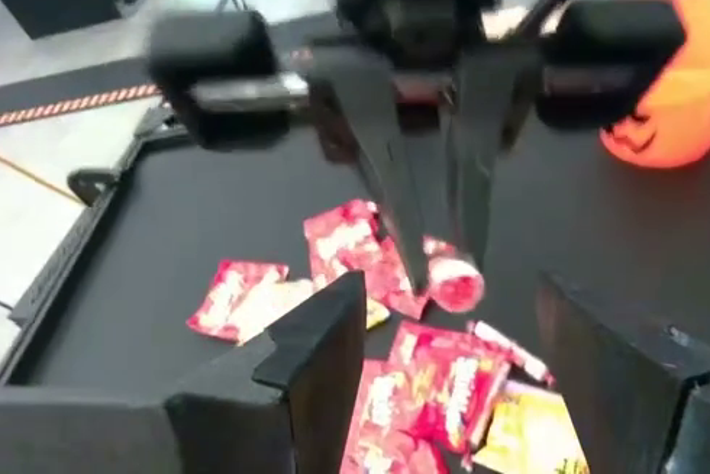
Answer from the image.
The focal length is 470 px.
The yellow packet at pixel (532, 444): lateral and vertical shift needed to align the TCP? Reply in plain English.
Needs 7.1 centimetres right and 19.2 centimetres down to point at the yellow packet at pixel (532, 444).
Does the TCP fall short of the yellow packet at pixel (532, 444) after 25 centimetres along its heading? True or false?
False
